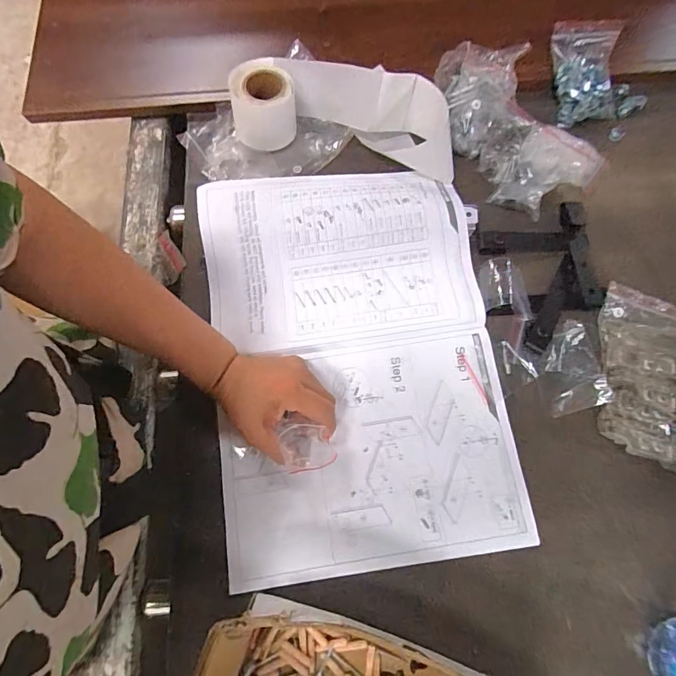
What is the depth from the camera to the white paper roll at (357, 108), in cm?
46.1
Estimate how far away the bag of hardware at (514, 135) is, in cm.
47.4
